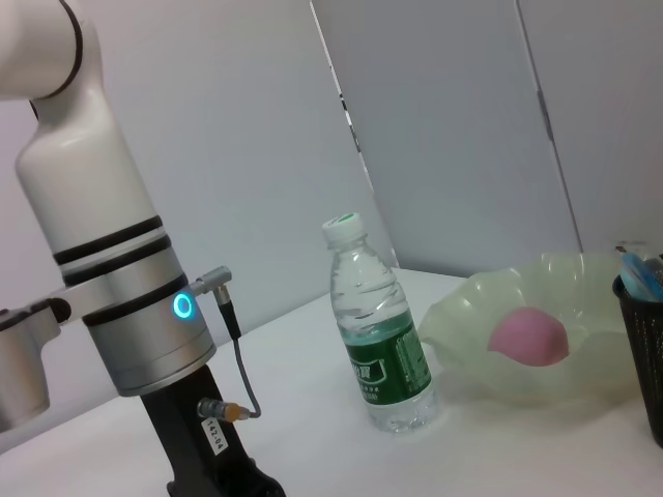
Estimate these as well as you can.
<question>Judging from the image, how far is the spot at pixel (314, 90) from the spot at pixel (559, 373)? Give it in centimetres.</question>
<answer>60.9</answer>
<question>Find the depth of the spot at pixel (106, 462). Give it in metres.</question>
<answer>0.639</answer>
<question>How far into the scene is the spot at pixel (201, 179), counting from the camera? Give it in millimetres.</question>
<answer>869</answer>
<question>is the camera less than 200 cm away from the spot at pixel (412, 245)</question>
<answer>Yes.</answer>
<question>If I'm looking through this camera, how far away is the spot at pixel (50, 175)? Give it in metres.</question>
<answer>0.345</answer>
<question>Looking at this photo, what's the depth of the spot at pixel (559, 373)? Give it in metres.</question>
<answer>0.441</answer>
